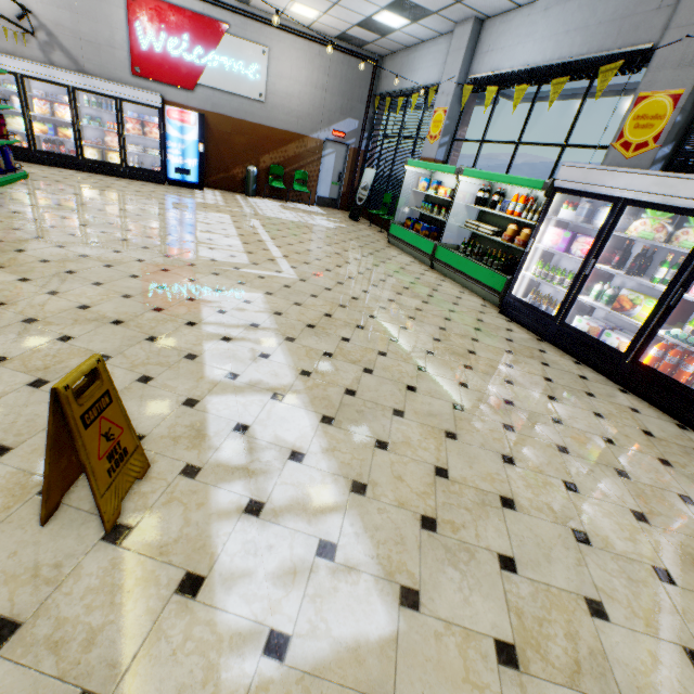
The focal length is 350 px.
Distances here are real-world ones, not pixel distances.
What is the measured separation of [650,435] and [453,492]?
2.51m

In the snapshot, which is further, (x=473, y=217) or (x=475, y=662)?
(x=473, y=217)

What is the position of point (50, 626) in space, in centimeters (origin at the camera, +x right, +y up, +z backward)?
(-110, -104, -129)

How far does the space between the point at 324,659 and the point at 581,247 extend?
215 inches

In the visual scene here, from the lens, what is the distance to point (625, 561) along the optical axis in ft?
6.70

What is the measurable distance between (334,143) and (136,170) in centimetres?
658

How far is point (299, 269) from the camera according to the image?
5.80 metres

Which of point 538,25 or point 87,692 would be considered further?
point 538,25

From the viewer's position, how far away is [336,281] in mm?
5633

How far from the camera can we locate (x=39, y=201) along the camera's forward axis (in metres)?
6.25

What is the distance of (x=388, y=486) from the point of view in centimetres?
218

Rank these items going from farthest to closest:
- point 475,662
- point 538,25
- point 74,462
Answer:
point 538,25, point 74,462, point 475,662

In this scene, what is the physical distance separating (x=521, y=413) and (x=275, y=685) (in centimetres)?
279

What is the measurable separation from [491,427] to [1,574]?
10.0 feet

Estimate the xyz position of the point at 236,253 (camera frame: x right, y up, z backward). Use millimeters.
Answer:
(-1868, 1592, -5891)

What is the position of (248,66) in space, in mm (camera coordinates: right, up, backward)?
(-2978, 8507, -10531)

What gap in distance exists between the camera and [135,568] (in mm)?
1505

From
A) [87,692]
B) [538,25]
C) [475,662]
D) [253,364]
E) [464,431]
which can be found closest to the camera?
[87,692]

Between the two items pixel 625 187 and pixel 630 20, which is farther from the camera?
pixel 630 20

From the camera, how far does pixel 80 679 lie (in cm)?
118

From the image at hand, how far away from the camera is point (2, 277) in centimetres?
353

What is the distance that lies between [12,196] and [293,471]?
769cm

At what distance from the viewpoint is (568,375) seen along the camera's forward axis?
4207 mm
